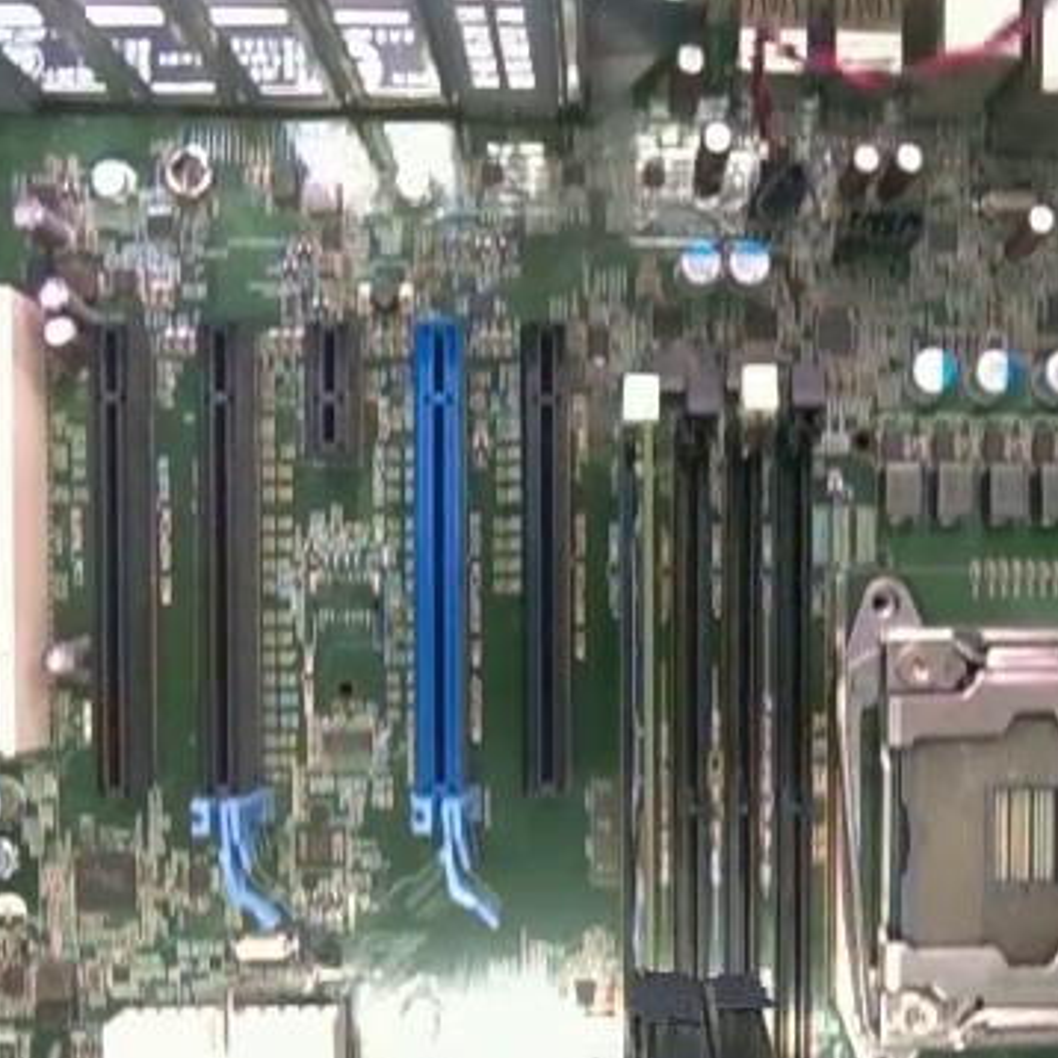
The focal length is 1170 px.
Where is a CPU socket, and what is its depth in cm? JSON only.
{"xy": [1029, 826], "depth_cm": 23.3}
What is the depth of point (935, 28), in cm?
21.3
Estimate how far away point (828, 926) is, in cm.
23.3
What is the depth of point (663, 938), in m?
0.231
